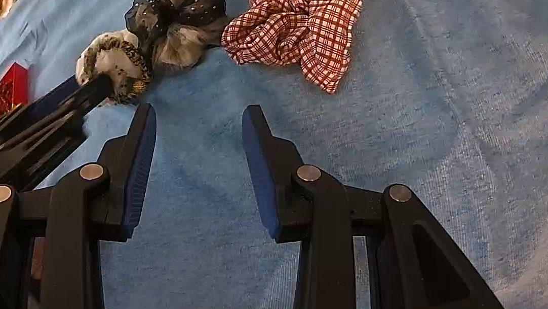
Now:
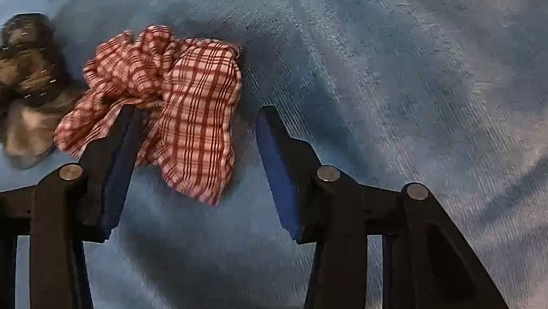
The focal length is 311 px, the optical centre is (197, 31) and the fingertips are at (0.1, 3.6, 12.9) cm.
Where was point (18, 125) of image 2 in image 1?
[174, 40]
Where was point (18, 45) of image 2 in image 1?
out of view
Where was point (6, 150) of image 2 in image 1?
[155, 62]
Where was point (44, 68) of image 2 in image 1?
out of view
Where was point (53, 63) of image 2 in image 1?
out of view
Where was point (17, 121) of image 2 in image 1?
[174, 37]
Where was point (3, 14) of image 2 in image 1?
out of view
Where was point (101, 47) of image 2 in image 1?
out of view
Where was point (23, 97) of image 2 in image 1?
[184, 18]
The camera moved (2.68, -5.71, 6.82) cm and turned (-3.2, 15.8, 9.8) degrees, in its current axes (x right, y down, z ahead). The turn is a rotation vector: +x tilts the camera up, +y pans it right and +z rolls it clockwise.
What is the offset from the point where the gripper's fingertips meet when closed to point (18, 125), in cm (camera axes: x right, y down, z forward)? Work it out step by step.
Match in image 1: (174, 40)
Lens distortion: too large to triangulate
Depth by eye ≈ 16.8 cm
Right of the camera ≈ -11.4 cm
Down from the camera ≈ 6.0 cm
Offset = (right, down, depth) − fingertips = (-11.4, 6.0, 16.8) − (0.1, 3.6, 12.9) = (-11.5, 2.4, 3.9) cm
If I closed now, would that point be between the fingertips? no
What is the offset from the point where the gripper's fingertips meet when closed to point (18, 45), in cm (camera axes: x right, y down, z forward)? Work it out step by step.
Match in image 1: out of view, so can't triangulate
Depth by eye ≈ 16.3 cm
Right of the camera ≈ -10.6 cm
Down from the camera ≈ 0.8 cm
Offset = (right, down, depth) − fingertips = (-10.6, 0.8, 16.3) − (0.1, 3.6, 12.9) = (-10.7, -2.8, 3.4) cm
If I closed now, would that point be between the fingertips? no
